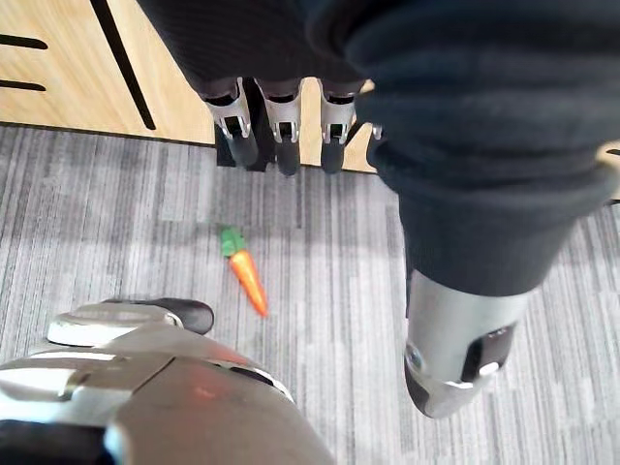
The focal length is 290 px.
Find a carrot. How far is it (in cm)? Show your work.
Location: (233, 246)
Opposite edges: (225, 230), (267, 314)
Apparent size = √((267 - 225)² + (314 - 230)²) = 94 px
Physical size ≈ 19.7 cm
Distance = focal length × physical size / apparent size = 290 × 19.7 / 94 = 60.8 cm
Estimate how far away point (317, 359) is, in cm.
62.4
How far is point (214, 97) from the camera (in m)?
0.12
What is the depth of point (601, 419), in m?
0.79
